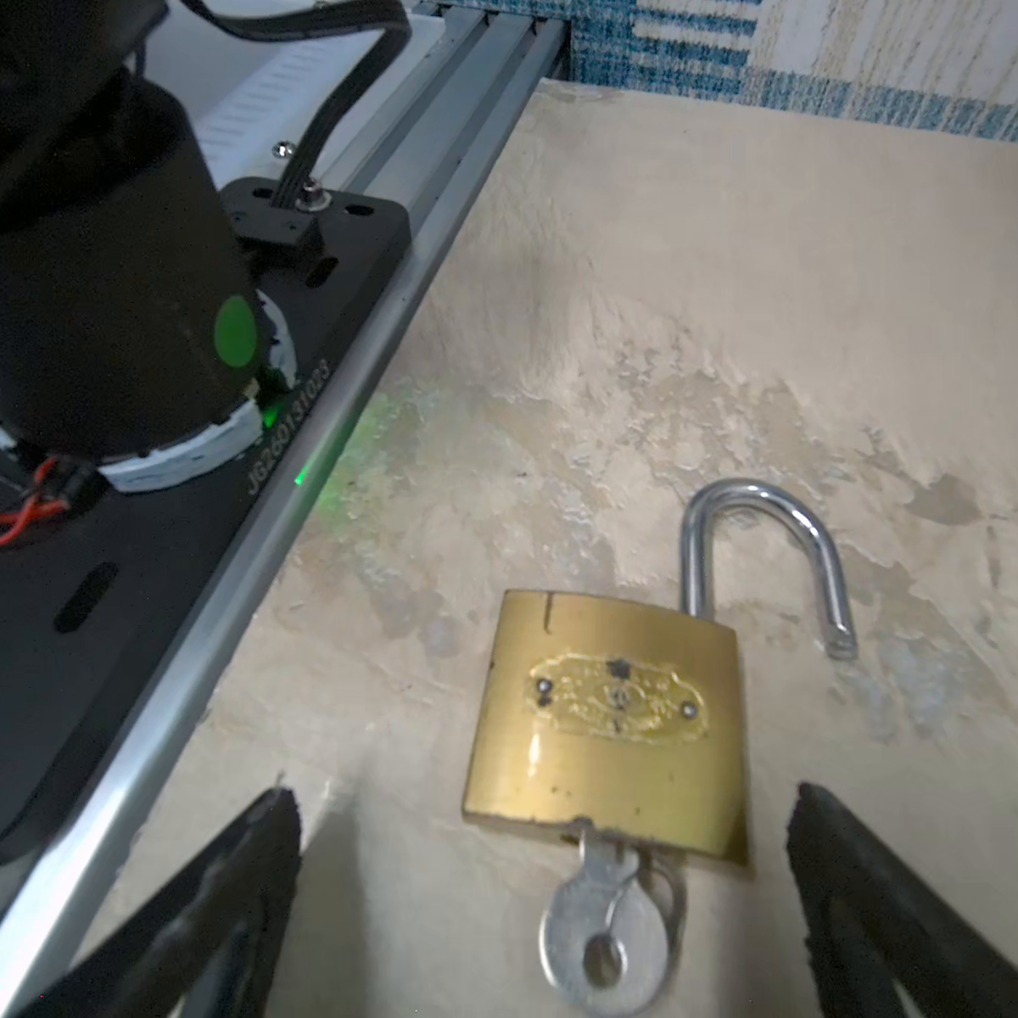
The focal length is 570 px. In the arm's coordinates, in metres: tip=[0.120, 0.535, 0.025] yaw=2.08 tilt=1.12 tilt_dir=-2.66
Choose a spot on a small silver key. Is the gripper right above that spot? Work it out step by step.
Small silver key: pixel (602, 935)
Spot straight below the gripper: (539, 829)
Offset right in the image ≈ 0.011 m
Offset up in the image ≈ -0.013 m
Image right, in the arm's axes = (cos(yaw), sin(yaw)) = (cos(2.08), sin(2.08)) = (-0.487, 0.873)
Image up, in the arm's axes = (-sin(yaw), cos(yaw)) = (-0.873, -0.487)
Move = offset right · image right + offset up · image up = 0.011 · (-0.487, 0.873) + (-0.013) · (-0.873, -0.487) = (0.006, 0.016) m
Target = tip + move = (0.120, 0.535) + (0.006, 0.016) = (0.126, 0.551) m
Distance to move = √(0.006² + 0.016²) = 0.017 m
Lined up (within 0.02 m)? 0.017 < 0.02, so yes
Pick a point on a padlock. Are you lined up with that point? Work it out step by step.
Padlock: pixel (608, 754)
Spot straight below the gripper: (539, 829)
Offset right in the image ≈ 0.012 m
Offset up in the image ≈ 0.009 m
Image right, in the arm's axes = (cos(yaw), sin(yaw)) = (cos(2.08), sin(2.08)) = (-0.487, 0.873)
Image up, in the arm's axes = (-sin(yaw), cos(yaw)) = (-0.873, -0.487)
Move = offset right · image right + offset up · image up = 0.012 · (-0.487, 0.873) + 0.009 · (-0.873, -0.487) = (-0.014, 0.006) m
Target = tip + move = (0.120, 0.535) + (-0.014, 0.006) = (0.106, 0.541) m
Distance to move = √((-0.014)² + 0.006²) = 0.015 m
Lined up (within 0.02 m)? 0.015 < 0.02, so yes
